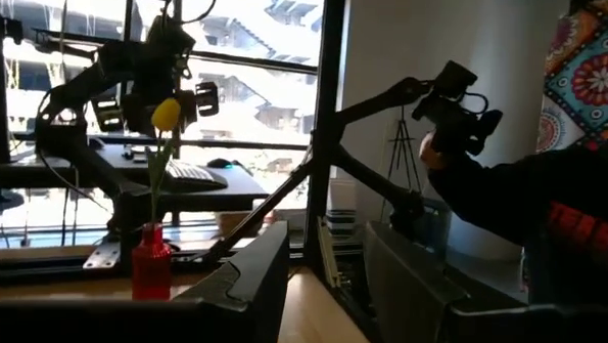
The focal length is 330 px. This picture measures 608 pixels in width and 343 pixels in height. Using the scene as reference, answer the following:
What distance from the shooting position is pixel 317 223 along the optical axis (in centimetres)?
70.9

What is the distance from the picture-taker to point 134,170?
3.063 ft

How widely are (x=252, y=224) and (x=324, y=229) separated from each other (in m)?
0.151

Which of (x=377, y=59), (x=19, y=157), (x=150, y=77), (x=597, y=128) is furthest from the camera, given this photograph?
(x=377, y=59)

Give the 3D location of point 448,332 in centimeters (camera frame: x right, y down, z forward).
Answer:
(2.5, 2.8, 5.7)

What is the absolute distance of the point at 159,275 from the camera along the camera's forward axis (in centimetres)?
52.9

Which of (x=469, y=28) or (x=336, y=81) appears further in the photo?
(x=469, y=28)

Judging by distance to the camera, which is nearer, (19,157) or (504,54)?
(19,157)

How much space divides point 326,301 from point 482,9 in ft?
10.408

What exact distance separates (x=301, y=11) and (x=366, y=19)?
648mm

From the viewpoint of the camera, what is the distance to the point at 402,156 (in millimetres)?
3603

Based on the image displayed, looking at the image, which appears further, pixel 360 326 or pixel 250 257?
pixel 360 326

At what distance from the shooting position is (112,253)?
644 mm

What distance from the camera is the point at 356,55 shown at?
332.4 cm

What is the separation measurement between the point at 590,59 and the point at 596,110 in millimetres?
226

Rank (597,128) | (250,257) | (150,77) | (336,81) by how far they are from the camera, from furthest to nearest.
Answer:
(597,128) → (336,81) → (150,77) → (250,257)

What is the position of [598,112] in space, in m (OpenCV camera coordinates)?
(1.290, -0.260, 1.464)

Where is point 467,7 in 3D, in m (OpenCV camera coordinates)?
(1.451, -1.453, 2.968)

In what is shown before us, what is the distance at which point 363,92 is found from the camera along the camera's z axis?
339.8 cm

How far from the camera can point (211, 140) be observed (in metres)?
3.351

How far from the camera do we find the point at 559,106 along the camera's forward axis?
158.4 centimetres

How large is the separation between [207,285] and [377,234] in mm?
49

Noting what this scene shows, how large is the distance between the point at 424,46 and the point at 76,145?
3.215 metres
